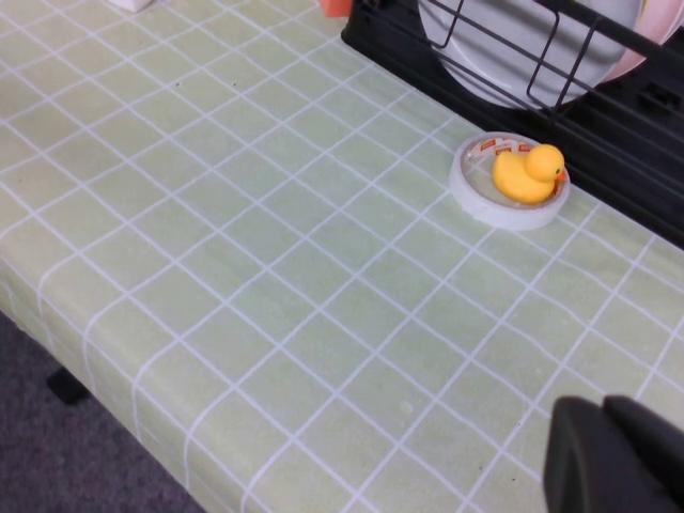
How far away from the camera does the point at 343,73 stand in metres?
0.584

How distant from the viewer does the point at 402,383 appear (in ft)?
1.351

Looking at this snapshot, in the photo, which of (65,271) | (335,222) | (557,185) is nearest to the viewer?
(65,271)

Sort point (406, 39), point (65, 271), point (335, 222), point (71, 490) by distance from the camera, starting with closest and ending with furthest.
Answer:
1. point (65, 271)
2. point (335, 222)
3. point (406, 39)
4. point (71, 490)

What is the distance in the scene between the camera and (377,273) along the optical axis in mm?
461

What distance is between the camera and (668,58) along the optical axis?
44.4 centimetres

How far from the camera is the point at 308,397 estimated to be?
39.7cm

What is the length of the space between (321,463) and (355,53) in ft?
1.271

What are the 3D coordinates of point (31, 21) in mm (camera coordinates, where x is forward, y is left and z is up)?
(563, 266, 215)

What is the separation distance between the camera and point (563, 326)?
17.99 inches

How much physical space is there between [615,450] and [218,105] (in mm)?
491

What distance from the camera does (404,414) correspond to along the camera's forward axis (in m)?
0.400

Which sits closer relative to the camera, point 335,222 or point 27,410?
point 335,222

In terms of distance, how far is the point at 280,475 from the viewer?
1.203 ft

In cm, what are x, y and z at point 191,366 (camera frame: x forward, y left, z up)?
(39.8, 9.1, -5.8)

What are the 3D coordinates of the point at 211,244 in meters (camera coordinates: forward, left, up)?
(0.455, 0.090, 0.019)

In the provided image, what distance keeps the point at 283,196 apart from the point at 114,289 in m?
0.141

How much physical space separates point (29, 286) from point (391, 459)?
0.852 ft

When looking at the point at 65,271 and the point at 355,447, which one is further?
the point at 65,271

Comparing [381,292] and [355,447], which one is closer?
[355,447]

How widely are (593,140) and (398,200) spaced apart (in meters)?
0.172

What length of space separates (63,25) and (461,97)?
351mm

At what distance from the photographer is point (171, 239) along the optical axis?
45.2 cm
